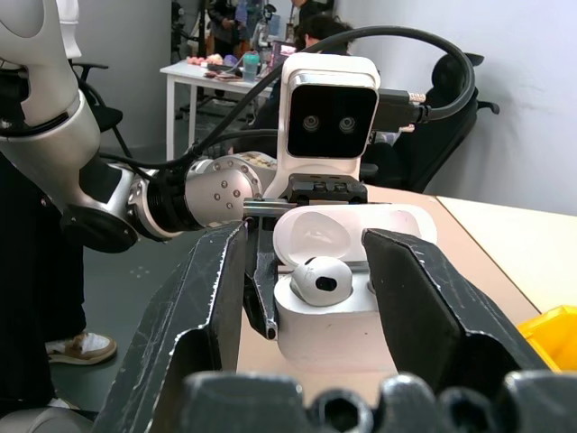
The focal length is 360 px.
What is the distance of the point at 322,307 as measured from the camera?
0.356ft

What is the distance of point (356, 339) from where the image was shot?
112mm

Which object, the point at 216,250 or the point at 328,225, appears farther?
the point at 328,225

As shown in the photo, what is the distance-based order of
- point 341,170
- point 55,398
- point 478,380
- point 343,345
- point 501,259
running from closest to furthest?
point 478,380 → point 343,345 → point 341,170 → point 501,259 → point 55,398

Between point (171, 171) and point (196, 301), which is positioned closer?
point (196, 301)

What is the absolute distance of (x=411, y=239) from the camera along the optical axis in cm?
8.3

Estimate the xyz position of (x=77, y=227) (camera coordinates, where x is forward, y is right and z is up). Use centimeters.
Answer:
(28.5, -16.8, -1.1)

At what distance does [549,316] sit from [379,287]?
35.5cm

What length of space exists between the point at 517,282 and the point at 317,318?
1.742ft

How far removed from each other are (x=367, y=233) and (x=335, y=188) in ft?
0.237

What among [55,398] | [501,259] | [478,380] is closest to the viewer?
[478,380]

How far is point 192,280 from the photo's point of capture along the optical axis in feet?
0.214

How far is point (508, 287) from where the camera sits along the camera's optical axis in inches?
19.67

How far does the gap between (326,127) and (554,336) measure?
1.128 feet

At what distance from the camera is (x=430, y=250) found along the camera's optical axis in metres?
0.075

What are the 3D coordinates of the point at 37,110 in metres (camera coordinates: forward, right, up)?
(0.213, -0.150, 0.063)

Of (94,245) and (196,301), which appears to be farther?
(94,245)

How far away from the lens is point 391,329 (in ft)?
0.276

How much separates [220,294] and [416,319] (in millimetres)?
39

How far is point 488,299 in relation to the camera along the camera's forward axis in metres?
0.064

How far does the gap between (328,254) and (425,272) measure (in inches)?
1.88

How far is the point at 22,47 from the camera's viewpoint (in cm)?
18.4

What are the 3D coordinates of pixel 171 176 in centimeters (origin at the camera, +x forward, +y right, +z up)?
(29.6, -9.4, 3.2)
